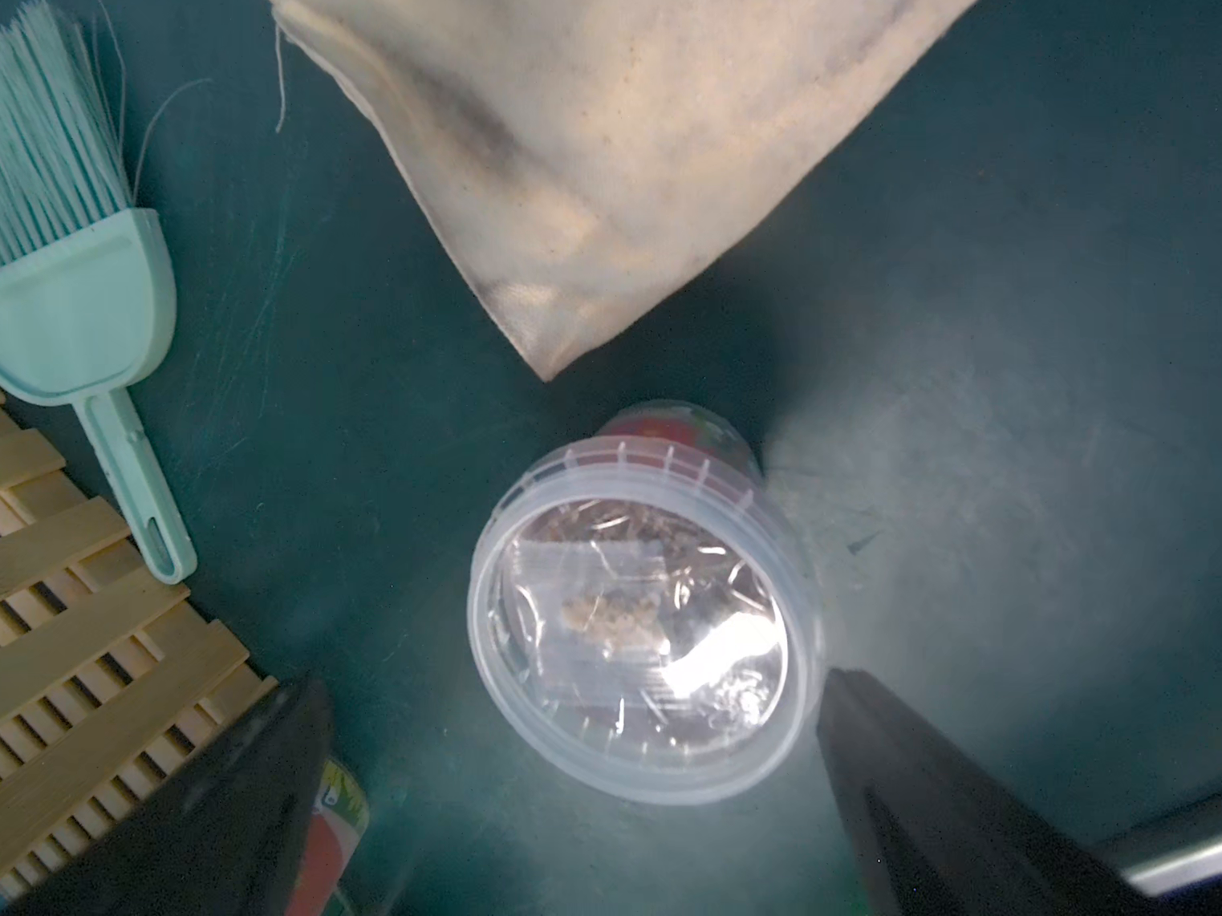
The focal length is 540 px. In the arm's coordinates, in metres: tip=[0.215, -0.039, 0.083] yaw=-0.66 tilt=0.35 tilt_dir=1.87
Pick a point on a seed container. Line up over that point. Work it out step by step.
Seed container: at (637, 619)
Spot straight below the gripper: (598, 636)
Gap right in the image ≈ 0.009 m
Gap up in the image ≈ 0.005 m
Image right, in the arm's axes = (cos(yaw), sin(yaw)) = (cos(-0.66), sin(-0.66)) = (0.790, -0.613)
Image up, in the arm's axes = (-sin(yaw), cos(yaw)) = (0.613, 0.790)
Move = gap right × image right + gap up × image up = 0.009 × (0.790, -0.613) + 0.005 × (0.613, 0.790) = (0.010, -0.002) m
Goal = tip + move = (0.215, -0.039) + (0.010, -0.002) = (0.225, -0.041) m
Distance to move = √(0.010² + (-0.002)²) = 0.010 m
Lined up before moving (within 0.02 m)? 0.010 < 0.02, so yes
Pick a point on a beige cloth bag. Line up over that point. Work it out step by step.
Beige cloth bag: at (629, 160)
Spot straight below the gripper: (598, 636)
Gap right in the image ≈ -0.005 m, after correcting for the viewing angle (in raw pixels, the point is right of the landing spot)
Gap up in the image ≈ 0.093 m
Image right, in the arm's axes = (cos(yaw), sin(yaw)) = (cos(-0.66), sin(-0.66)) = (0.790, -0.613)
Image up, in the arm's axes = (-sin(yaw), cos(yaw)) = (0.613, 0.790)
Move = gap right × image right + gap up × image up = -0.005 × (0.790, -0.613) + 0.093 × (0.613, 0.790) = (0.053, 0.077) m
Goal = tip + move = (0.215, -0.039) + (0.053, 0.077) = (0.268, 0.038) m
Distance to move = √(0.053² + 0.077²) = 0.093 m
Lined up before moving (within 0.02 m)? 0.093 ≥ 0.02, so no
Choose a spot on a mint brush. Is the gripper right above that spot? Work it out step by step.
Mint brush: at (54, 286)
Spot straight below the gripper: (598, 636)
Gap right in the image ≈ -0.231 m
Gap up in the image ≈ 0.060 m
Image right, in the arm's axes = (cos(yaw), sin(yaw)) = (cos(-0.66), sin(-0.66)) = (0.790, -0.613)
Image up, in the arm's axes = (-sin(yaw), cos(yaw)) = (0.613, 0.790)
Move = gap right × image right + gap up × image up = -0.231 × (0.790, -0.613) + 0.060 × (0.613, 0.790) = (-0.146, 0.189) m
Goal = tip + move = (0.215, -0.039) + (-0.146, 0.189) = (0.069, 0.150) m
Distance to move = √((-0.146)² + 0.189²) = 0.239 m
Lined up (within 0.02 m)? 0.239 ≥ 0.02, so no
